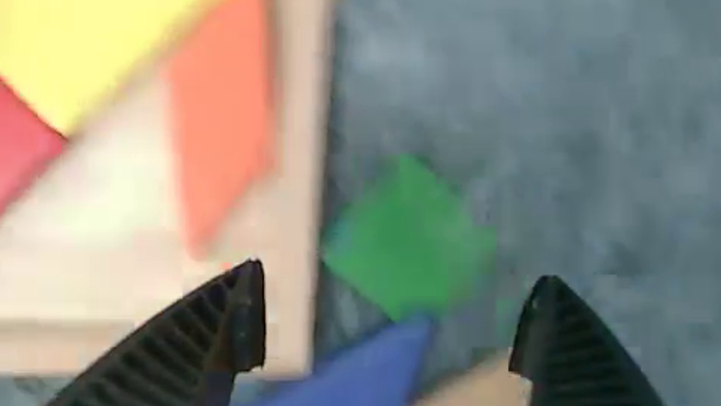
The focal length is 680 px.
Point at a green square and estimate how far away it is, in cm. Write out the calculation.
Pixel: (409, 237)
Edges: (367, 298), (458, 193)
Span in pixels = sqrt((458 - 367)^2 + (298 - 193)^2) = 139 px
Real span: about 3.6 cm
Distance from the camera = focal length * real span / span in pixels = 680 * 3.6 / 139 = 17.6 cm
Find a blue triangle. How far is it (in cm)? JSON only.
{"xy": [341, 396], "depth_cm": 18.1}
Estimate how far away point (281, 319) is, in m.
0.175
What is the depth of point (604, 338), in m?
0.105
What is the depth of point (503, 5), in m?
0.181
